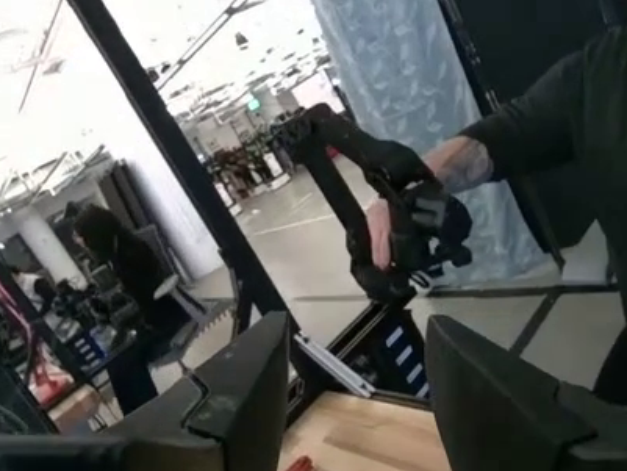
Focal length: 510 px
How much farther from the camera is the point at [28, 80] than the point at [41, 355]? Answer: Looks like 2.74 metres.
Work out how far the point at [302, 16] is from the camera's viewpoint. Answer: Approximately 5.03 metres.
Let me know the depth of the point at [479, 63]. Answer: The point at [479, 63] sits about 2.55 metres away.
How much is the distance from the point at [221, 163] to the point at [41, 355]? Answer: Around 3.84 metres.
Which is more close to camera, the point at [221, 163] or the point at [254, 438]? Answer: The closer one is the point at [254, 438].
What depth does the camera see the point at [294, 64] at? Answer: Maybe 5.22 metres.
